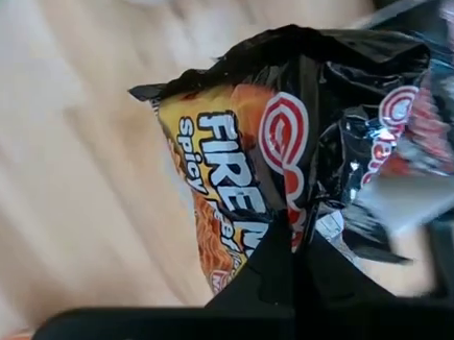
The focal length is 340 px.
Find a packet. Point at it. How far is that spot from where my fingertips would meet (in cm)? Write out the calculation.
Where the fingertips would meet: pixel (285, 239), depth ≈ 10.9 cm
Packet: pixel (282, 121), depth ≈ 9.4 cm
Ahead = object depth − fingertip depth = 9.4 − 10.9 = -1.5 cm
Right of the fingertips ≈ -0.2 cm
Down from the fingertips ≈ -3.5 cm
Straight-line distance = √(ahead² + right² + down²) = √((-1.5)² + (-0.2)² + (-3.5)²) = 3.8 cm
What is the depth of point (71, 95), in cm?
23.1
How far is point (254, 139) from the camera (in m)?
0.10
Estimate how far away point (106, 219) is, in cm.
26.1
